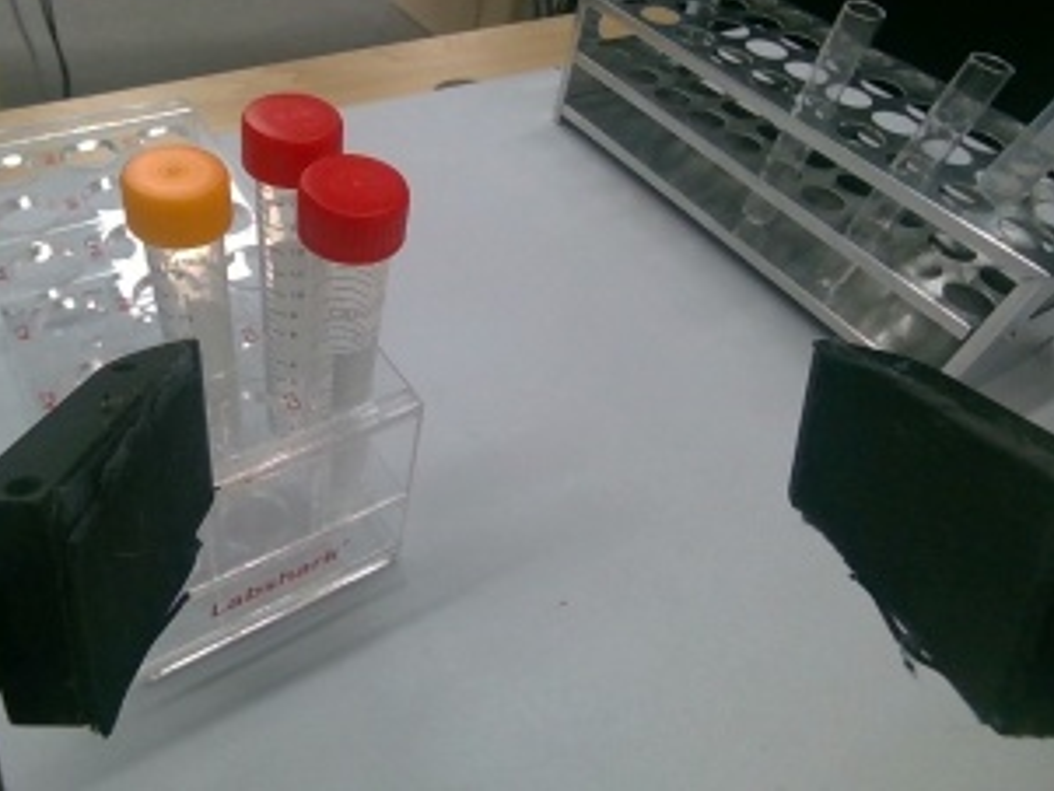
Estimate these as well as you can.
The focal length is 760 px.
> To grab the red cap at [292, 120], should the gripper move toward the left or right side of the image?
left
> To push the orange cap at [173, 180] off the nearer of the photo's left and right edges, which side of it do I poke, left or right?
right
